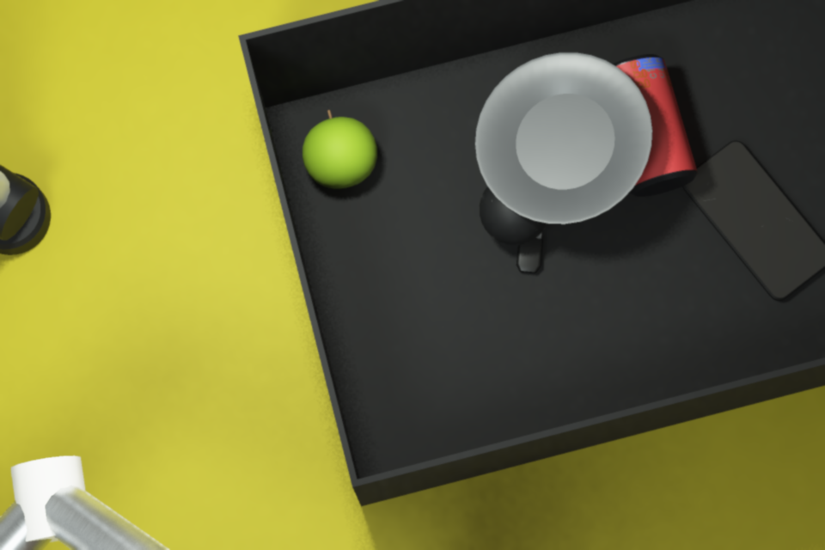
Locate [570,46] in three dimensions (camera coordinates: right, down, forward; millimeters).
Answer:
(153, -222, 1919)

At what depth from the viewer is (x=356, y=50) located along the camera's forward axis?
5.922 ft

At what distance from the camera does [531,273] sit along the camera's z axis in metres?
1.88

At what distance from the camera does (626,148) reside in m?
1.80

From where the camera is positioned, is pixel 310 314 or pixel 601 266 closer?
pixel 310 314

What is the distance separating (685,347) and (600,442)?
4.94 inches

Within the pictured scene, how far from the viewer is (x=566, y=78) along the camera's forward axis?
1834mm

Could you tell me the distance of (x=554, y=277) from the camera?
1.88 meters

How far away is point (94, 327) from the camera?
6.145 ft

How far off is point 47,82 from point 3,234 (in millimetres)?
198

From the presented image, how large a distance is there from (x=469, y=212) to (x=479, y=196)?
1.9cm

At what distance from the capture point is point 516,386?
1857 millimetres

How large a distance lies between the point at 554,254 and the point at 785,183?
0.23m

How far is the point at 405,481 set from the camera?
5.580ft

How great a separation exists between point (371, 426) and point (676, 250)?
0.34 metres

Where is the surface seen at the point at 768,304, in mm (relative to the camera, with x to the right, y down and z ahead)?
(337, 28, 1870)

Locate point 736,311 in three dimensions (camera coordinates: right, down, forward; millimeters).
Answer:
(306, 35, 1869)

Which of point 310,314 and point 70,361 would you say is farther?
point 70,361

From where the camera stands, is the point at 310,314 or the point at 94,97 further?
the point at 94,97

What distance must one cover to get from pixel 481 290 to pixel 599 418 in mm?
277

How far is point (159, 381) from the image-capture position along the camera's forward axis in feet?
6.11
